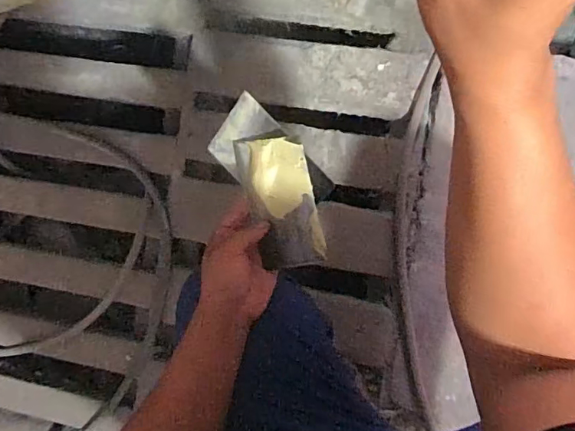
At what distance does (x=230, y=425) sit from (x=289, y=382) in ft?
0.256

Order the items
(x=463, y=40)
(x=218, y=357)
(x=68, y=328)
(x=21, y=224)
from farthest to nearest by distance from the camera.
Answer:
(x=21, y=224) > (x=68, y=328) > (x=218, y=357) > (x=463, y=40)

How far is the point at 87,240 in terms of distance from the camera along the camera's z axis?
1.074 metres

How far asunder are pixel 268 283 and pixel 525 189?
0.981 feet

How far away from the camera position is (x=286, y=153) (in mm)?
483

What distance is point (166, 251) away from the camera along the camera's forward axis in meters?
0.877

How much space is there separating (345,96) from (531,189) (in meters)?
0.602

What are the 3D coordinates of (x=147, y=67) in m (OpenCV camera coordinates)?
(-0.260, -0.276, 0.891)

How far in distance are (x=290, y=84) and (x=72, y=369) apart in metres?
0.701

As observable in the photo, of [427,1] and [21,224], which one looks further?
[21,224]

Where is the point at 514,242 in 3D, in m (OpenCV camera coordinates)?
(0.129, 0.015, 0.272)

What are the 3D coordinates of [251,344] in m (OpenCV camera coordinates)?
(-0.040, 0.141, 0.521)

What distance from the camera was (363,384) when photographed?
2.741 feet

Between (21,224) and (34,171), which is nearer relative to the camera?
(34,171)

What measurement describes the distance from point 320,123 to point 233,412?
0.682 metres

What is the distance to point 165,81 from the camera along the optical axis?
888 millimetres

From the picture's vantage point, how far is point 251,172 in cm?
50.2

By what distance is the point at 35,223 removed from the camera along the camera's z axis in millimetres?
1095

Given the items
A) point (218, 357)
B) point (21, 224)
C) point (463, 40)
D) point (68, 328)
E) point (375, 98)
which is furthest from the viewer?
point (21, 224)

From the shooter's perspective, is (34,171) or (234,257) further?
(34,171)

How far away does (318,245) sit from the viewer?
0.481 m

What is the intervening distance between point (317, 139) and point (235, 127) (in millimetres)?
347

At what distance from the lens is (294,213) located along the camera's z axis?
48.7cm
